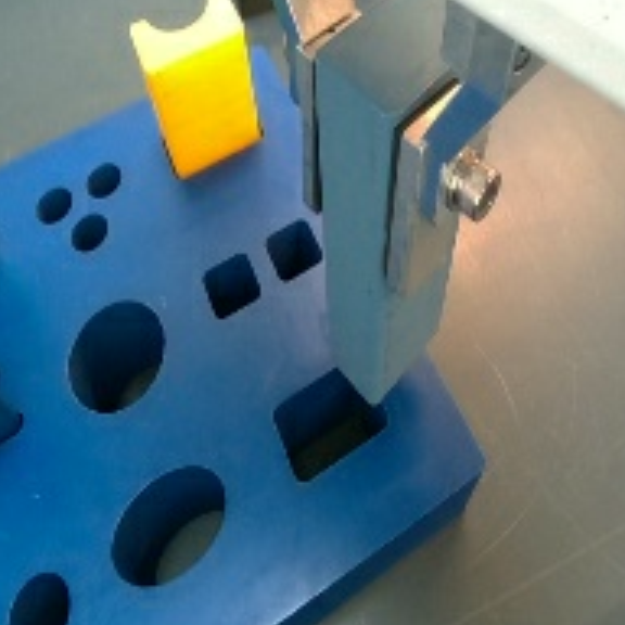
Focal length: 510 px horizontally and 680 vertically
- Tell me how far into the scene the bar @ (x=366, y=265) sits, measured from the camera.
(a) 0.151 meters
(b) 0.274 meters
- (a) 0.151 meters
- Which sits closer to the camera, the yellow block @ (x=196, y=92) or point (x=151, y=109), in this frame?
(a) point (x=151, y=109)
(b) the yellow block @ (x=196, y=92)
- (b) the yellow block @ (x=196, y=92)
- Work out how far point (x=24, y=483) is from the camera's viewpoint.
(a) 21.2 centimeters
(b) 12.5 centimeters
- (a) 21.2 centimeters
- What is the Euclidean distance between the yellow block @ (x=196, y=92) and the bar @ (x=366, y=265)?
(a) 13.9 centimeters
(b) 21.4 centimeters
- (a) 13.9 centimeters
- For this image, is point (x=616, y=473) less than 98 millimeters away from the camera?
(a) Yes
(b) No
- (b) No
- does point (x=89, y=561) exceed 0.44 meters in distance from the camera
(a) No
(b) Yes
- (a) No
